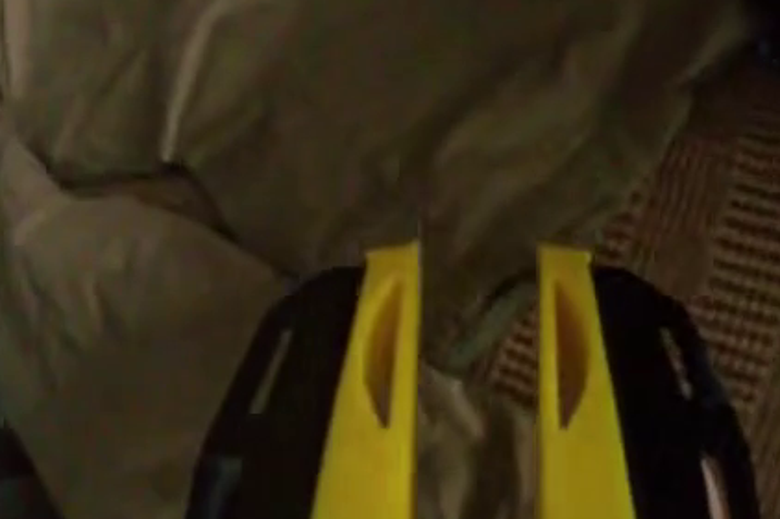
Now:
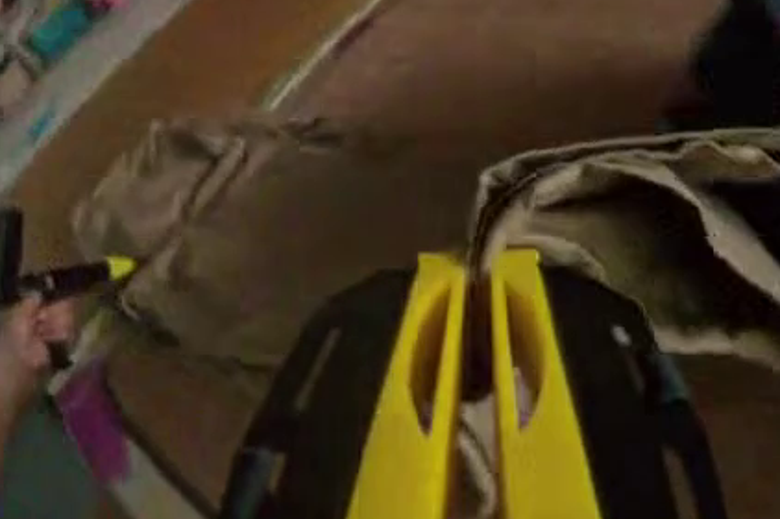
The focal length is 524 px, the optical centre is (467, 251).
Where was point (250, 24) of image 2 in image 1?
out of view
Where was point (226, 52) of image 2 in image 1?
out of view
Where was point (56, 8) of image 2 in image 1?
out of view
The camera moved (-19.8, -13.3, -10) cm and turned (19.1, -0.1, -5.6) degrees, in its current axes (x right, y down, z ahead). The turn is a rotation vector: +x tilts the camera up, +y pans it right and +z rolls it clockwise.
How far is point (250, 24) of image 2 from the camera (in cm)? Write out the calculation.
Same point in image 1: out of view, so can't triangulate
Depth ≈ 128.3 cm
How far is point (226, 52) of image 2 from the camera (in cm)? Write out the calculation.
Same point in image 1: out of view, so can't triangulate
Depth ≈ 122.2 cm
